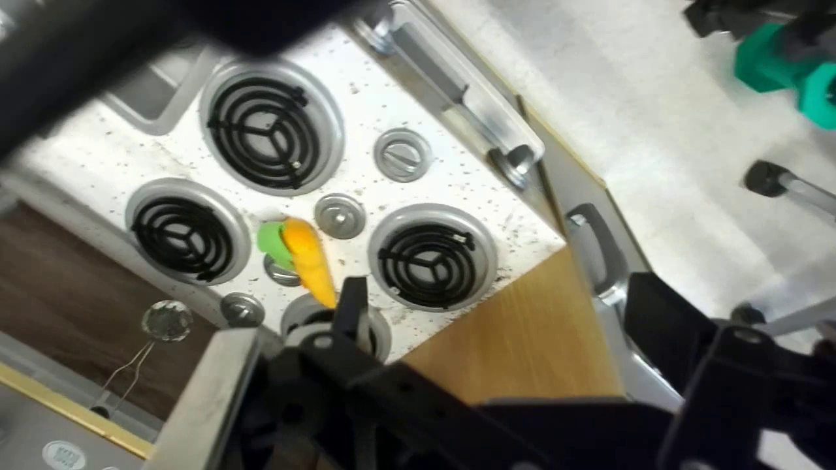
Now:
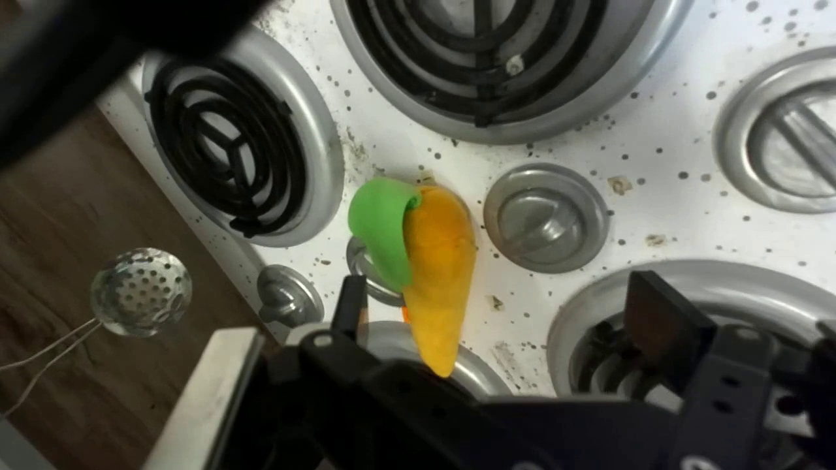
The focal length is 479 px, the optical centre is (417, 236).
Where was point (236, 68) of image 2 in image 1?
[178, 199]
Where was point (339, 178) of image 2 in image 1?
[246, 233]
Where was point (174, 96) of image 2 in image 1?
[147, 224]
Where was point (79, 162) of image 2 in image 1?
[96, 279]
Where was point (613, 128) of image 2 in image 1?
[345, 172]
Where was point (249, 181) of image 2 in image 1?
[201, 251]
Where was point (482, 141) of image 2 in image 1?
[302, 194]
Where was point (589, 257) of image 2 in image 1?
[363, 224]
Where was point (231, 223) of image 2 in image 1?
[197, 278]
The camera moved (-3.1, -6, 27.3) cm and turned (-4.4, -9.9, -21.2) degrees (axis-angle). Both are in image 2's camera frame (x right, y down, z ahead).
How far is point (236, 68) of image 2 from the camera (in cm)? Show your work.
Match in image 1: (178, 199)
Lens distortion: small
With the camera's turn undone = (178, 199) rotated by (4.4, 9.9, 21.2) degrees = (304, 100)
Shift in x = 304 − 236 = 68 px
Pixels from centre = 304 − 417 = -113 px
Depth = (focal length × move right − pixels from centre × move ahead) ÷ shift = (479 × (-3.1) − (-113) × 27.3) ÷ 68 = (-1484.9 − (-3084.9)) ÷ 68 = 1600 ÷ 68 = 23.5 cm
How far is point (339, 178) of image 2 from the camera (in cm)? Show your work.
Match in image 1: (246, 233)
Lens distortion: small
With the camera's turn undone = (246, 233) rotated by (4.4, 9.9, 21.2) degrees = (351, 153)
Shift in y = 153 − 178 = -25 px
Pixels from centre = 153 − 236 = -83 px
Depth = (focal length × move down − pixels from centre × move ahead) ÷ shift = (479 × (-6) − (-83) × 27.3) ÷ (-25) = (-2874 − (-2265.9)) ÷ (-25) = -608.1 ÷ (-25) = 24.3 cm
